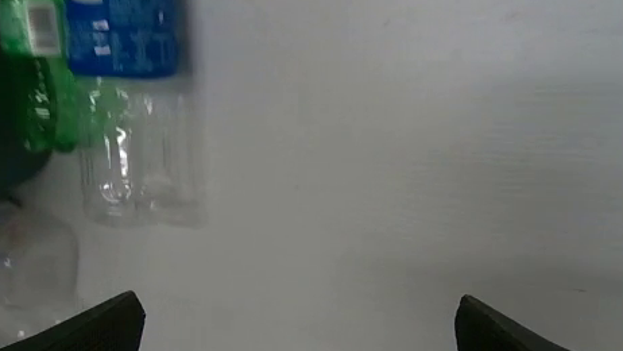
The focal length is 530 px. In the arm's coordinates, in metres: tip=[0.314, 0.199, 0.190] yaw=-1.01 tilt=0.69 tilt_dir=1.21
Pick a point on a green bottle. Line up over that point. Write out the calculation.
Green bottle: pixel (30, 10)
Spot straight below the gripper: (448, 173)
Offset right in the image ≈ -0.253 m
Offset up in the image ≈ 0.087 m
Image right, in the arm's axes = (cos(yaw), sin(yaw)) = (cos(-1.01), sin(-1.01)) = (0.532, -0.847)
Image up, in the arm's axes = (-sin(yaw), cos(yaw)) = (0.847, 0.532)
Move = offset right × image right + offset up × image up = -0.253 × (0.532, -0.847) + 0.087 × (0.847, 0.532) = (-0.061, 0.261) m
New position = tip + move = (0.314, 0.199) + (-0.061, 0.261) = (0.253, 0.460) m
Length of the move = √((-0.061)² + 0.261²) = 0.268 m
Already lined up (within 0.02 m)? 0.268 ≥ 0.02, so no
